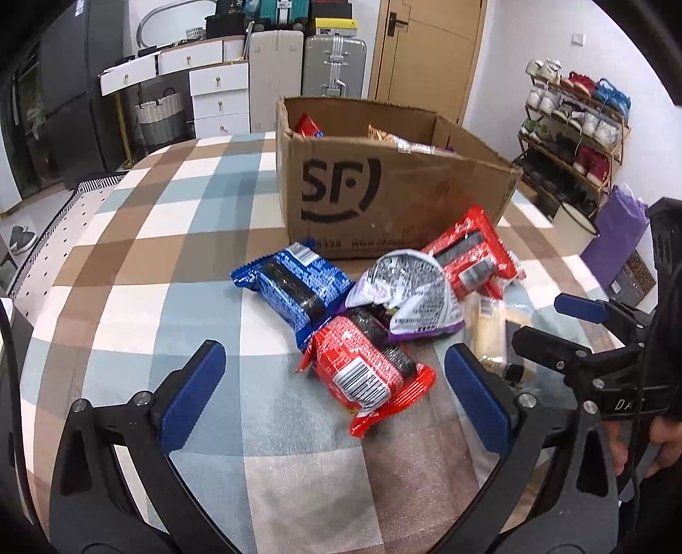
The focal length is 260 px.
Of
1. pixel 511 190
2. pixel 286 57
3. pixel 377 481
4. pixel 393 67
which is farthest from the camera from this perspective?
pixel 393 67

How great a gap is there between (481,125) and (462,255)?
9.513 ft

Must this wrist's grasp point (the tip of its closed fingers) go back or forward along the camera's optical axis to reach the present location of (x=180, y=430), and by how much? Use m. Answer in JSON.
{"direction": "back", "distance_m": 0.069}

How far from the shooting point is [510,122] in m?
1.75

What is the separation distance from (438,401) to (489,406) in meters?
0.10

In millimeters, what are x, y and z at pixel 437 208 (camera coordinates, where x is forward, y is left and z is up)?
(226, -95, 55)

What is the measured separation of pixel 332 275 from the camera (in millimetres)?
194

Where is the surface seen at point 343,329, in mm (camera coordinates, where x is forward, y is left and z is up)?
(155, -6, -37)

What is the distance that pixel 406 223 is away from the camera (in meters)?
0.24

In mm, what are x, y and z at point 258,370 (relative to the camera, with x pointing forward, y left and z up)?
(173, 54, -74)

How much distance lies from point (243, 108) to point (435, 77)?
1864 mm

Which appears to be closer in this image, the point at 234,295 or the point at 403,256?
the point at 403,256

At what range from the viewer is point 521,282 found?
235mm

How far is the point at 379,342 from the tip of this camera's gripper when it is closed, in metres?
0.04

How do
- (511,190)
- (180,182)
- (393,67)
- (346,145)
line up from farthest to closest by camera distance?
(393,67) → (180,182) → (511,190) → (346,145)

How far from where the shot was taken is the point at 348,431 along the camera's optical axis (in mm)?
139

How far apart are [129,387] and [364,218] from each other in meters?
0.24

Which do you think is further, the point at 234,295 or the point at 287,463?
the point at 234,295

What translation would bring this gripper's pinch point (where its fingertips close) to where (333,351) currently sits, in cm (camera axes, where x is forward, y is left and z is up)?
(1.5, 0.0, -1.3)

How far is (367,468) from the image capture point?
122 millimetres

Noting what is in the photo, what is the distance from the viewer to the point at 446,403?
0.500ft

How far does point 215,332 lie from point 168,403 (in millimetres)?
139

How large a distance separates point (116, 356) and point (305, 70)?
1836 millimetres

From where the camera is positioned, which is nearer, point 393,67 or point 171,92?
point 171,92

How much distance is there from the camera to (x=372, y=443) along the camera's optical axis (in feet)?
0.44

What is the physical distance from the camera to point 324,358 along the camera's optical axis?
5.72 inches

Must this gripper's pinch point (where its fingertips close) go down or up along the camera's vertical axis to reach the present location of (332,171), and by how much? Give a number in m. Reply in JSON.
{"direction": "up", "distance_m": 0.107}
